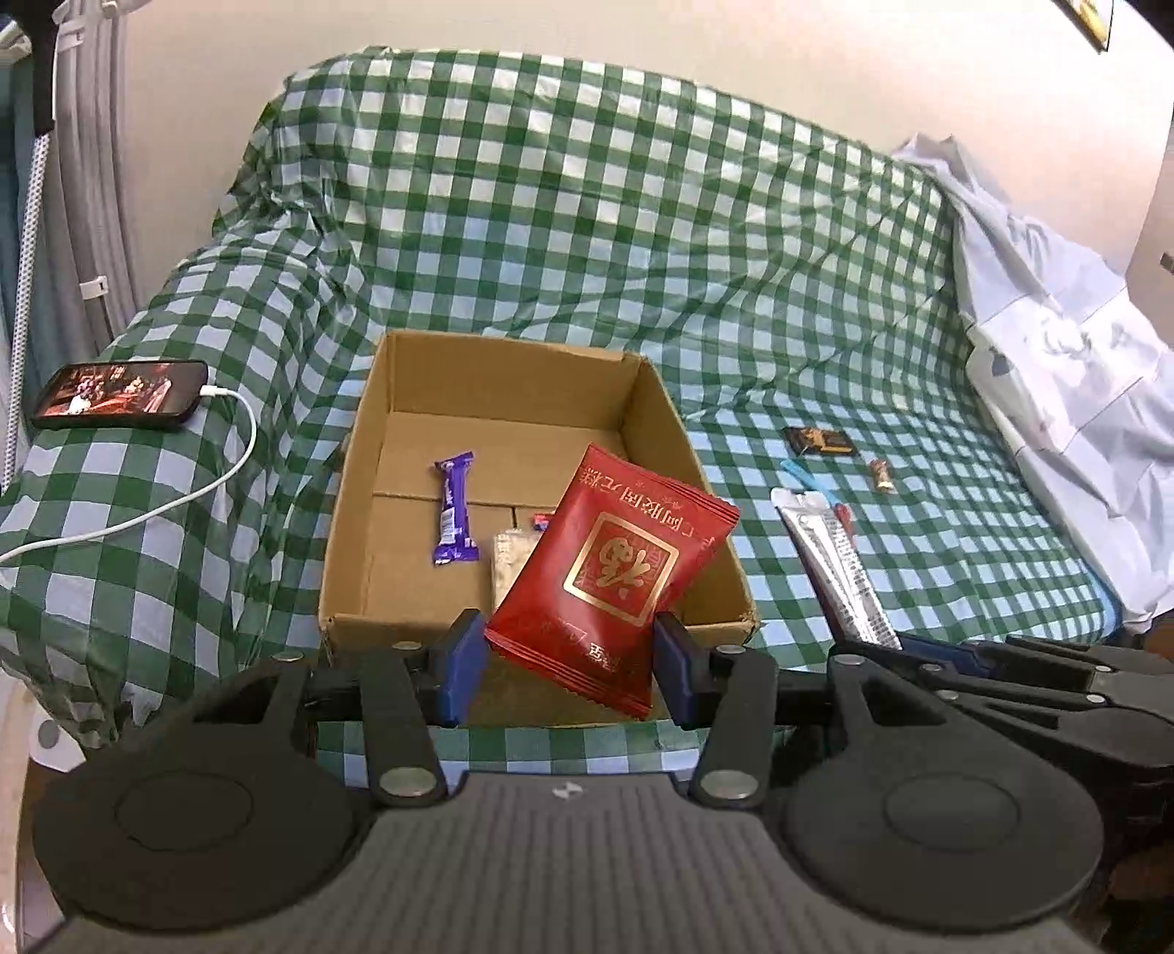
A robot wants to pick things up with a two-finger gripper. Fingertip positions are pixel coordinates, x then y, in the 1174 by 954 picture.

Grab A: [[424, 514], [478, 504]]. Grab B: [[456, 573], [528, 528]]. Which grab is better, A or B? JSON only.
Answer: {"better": "A", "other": "slips"}

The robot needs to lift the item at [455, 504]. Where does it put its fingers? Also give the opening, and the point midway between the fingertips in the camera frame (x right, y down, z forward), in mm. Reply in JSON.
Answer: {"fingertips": [[429, 506], [473, 506]], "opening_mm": 42, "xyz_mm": [-109, 15, 491]}

